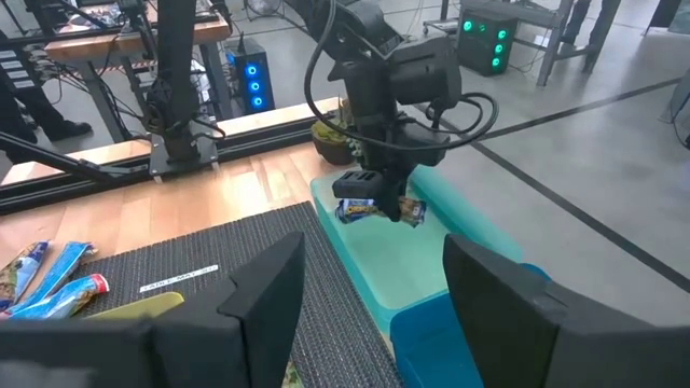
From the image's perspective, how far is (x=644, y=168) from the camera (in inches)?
78.92

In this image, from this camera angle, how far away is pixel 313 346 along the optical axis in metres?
0.39

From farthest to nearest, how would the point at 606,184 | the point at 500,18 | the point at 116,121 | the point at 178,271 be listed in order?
the point at 500,18 → the point at 606,184 → the point at 116,121 → the point at 178,271

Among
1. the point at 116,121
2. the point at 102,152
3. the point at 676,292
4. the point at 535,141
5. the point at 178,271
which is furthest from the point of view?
the point at 535,141

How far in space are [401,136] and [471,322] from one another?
34.9 cm

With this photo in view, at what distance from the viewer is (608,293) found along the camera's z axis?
4.517 feet

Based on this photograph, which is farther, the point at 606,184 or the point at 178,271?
the point at 606,184

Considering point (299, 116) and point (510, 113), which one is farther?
point (510, 113)

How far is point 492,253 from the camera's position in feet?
0.29

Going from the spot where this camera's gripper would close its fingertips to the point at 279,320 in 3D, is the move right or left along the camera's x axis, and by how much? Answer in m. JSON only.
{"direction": "left", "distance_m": 0.025}

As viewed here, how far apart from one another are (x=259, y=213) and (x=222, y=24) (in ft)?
4.89

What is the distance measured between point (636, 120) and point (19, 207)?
327.7cm

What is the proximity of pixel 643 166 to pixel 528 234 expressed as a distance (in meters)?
1.02

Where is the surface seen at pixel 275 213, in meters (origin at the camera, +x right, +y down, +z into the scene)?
(-0.112, 0.038, 0.570)

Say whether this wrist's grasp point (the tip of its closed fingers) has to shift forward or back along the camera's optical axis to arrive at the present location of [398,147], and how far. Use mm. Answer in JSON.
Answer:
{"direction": "forward", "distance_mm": 298}

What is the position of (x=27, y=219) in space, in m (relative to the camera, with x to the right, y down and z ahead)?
(-0.535, 0.049, 0.584)

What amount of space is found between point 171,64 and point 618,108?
3.16m

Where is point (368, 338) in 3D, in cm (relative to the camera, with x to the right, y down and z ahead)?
(2.7, 16.8, 39.3)

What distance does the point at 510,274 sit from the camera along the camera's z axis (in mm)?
76

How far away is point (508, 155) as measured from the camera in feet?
7.16

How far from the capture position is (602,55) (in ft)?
11.38

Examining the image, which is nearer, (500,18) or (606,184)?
(606,184)

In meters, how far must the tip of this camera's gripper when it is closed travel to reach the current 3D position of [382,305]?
0.27

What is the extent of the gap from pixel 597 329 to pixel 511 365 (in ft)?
0.07

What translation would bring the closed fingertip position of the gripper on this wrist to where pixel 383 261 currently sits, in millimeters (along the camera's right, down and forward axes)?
(43, 79, 372)

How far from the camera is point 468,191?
75.53 inches

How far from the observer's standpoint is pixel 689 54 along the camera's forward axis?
3346mm
